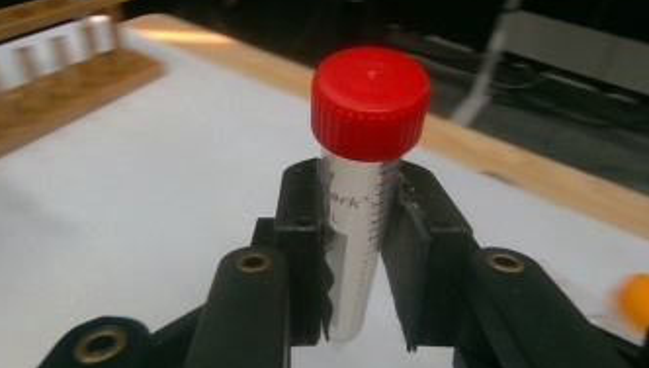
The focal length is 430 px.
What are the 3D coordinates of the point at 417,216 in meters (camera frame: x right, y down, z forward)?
(0.017, 0.006, 0.081)

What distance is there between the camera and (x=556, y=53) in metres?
1.519

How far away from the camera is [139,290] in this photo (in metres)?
0.265

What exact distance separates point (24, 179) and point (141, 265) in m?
0.137

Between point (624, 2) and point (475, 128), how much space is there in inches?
27.66

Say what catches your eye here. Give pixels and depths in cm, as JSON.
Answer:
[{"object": "red-capped tube", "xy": [366, 194], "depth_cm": 8.0}]

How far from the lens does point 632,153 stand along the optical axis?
1600 mm

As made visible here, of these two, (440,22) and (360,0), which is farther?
(440,22)

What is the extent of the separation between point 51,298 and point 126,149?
14.8 centimetres

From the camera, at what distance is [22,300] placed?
0.826 feet

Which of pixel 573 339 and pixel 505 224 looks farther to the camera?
pixel 505 224

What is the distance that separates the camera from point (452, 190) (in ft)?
1.214

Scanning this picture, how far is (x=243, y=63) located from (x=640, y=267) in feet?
1.507

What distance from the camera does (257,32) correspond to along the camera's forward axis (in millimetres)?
1604

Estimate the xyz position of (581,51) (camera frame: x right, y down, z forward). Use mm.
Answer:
(882, -454, 1466)

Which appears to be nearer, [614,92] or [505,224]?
[505,224]

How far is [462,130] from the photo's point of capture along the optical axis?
479mm

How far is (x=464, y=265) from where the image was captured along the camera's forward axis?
76 mm
